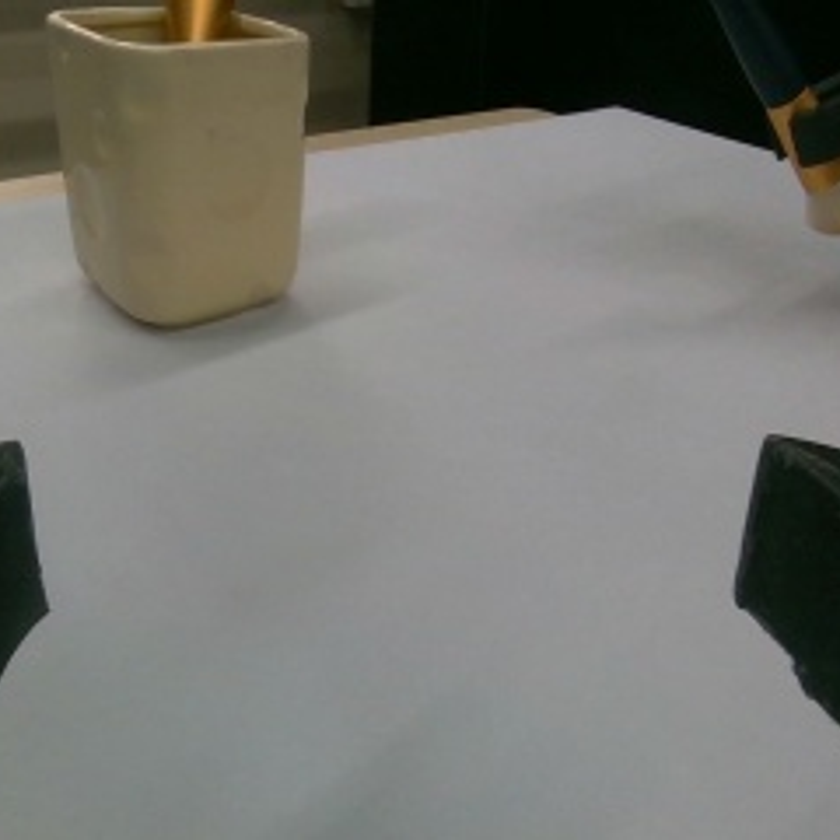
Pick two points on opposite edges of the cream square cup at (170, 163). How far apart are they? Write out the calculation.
Actual size ≈ 9.6 cm
Endpoints: (64, 173), (301, 153)
Size in the image = sqrt((301 - 64)^2 + (173 - 153)^2) = 238 px
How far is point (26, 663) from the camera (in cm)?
18.1
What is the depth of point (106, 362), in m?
0.293
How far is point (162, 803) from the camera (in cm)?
15.6
